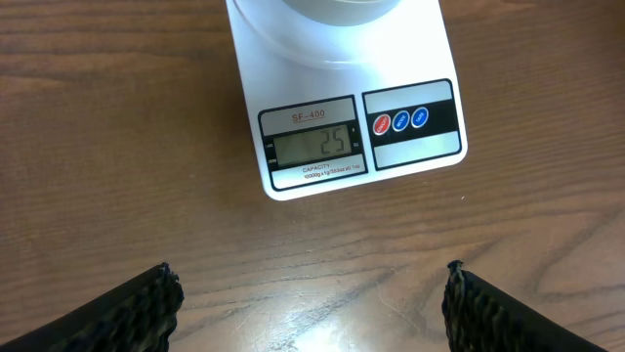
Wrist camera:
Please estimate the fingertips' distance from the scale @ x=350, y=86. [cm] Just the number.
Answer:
15.9
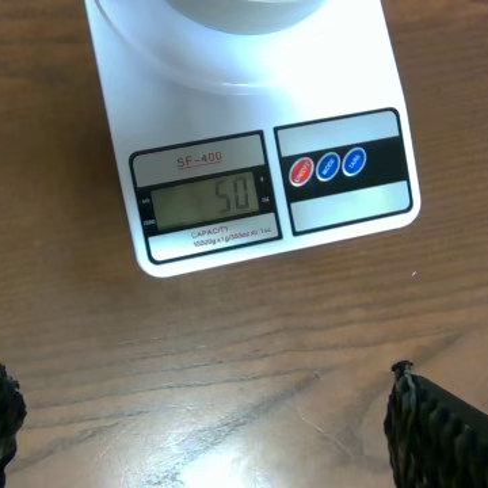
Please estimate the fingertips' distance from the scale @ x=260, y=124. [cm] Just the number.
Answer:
15.7
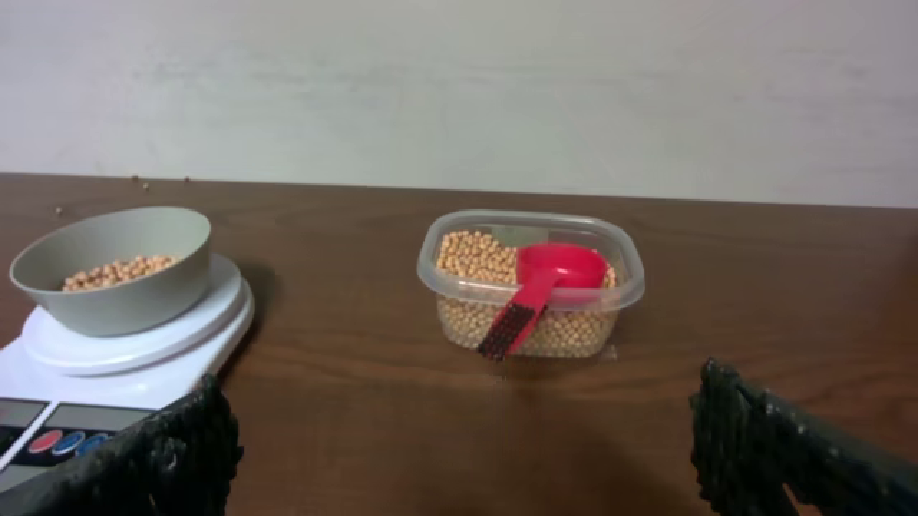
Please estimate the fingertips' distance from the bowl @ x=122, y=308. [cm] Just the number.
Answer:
28.3
